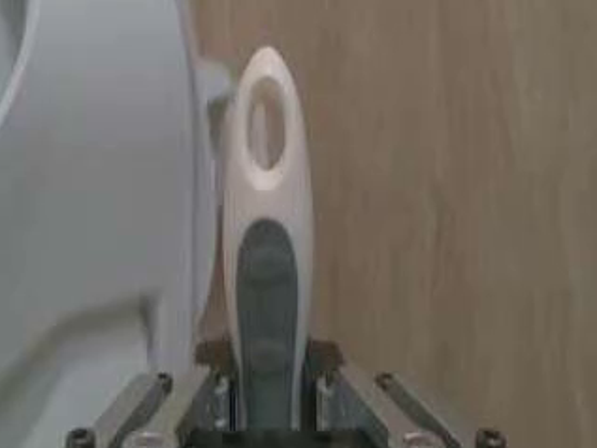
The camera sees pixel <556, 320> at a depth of 0.505 meters.
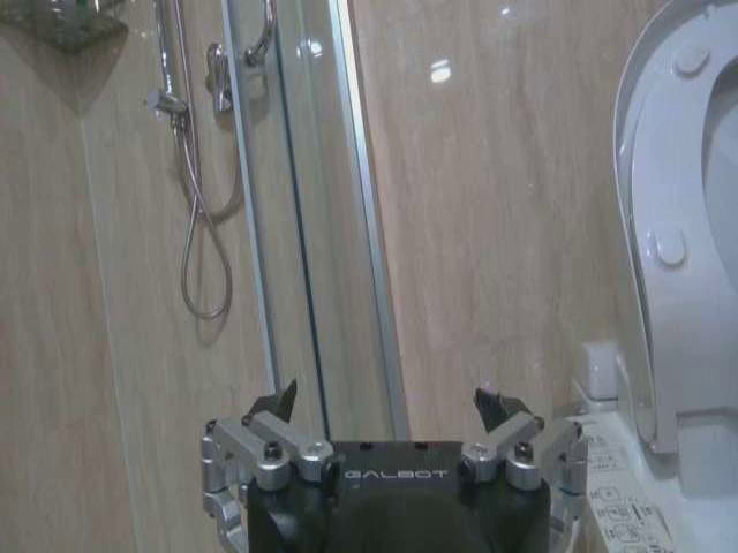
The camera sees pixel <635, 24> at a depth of 0.764 meters.
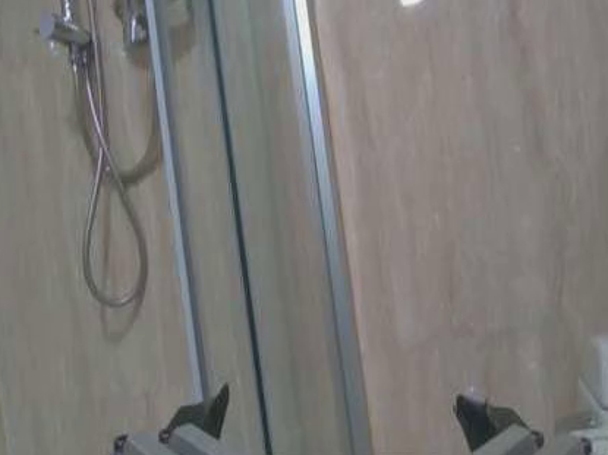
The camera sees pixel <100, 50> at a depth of 1.021 meters.
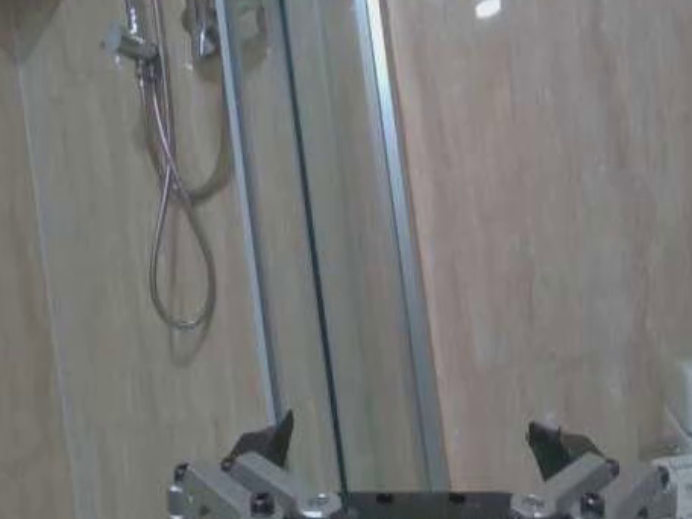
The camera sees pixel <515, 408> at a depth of 0.804 meters.
